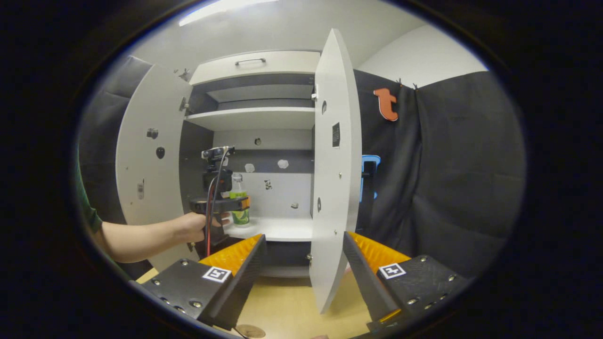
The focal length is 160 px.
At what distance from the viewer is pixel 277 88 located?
544 mm

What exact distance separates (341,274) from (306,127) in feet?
2.07

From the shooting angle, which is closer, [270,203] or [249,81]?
[249,81]

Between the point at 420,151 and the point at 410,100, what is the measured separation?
0.46 meters

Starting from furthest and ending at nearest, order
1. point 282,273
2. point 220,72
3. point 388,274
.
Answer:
point 282,273, point 220,72, point 388,274

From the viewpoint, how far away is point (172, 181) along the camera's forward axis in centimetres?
35.6

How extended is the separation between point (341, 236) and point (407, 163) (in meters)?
0.94

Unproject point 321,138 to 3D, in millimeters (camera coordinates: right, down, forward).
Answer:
(46, -94, 351)

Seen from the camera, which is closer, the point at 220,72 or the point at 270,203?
the point at 220,72

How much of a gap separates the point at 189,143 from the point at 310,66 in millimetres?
555

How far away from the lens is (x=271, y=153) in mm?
702

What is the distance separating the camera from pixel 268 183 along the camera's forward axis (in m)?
0.71

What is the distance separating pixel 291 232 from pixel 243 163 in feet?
1.41

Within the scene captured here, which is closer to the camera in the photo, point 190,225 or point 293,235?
point 190,225

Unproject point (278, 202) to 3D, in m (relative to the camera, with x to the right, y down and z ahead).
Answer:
(-0.116, 0.162, 0.722)

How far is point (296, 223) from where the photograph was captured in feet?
1.97

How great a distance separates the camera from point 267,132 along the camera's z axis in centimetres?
69.0

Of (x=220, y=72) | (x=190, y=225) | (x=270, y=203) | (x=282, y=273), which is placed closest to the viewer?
(x=190, y=225)

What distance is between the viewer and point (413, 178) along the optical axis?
0.87m

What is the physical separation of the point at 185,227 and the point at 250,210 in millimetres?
475

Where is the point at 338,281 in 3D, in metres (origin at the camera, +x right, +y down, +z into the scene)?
(0.062, 0.214, 0.193)

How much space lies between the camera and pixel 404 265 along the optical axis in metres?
0.06

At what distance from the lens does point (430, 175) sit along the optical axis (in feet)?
2.54
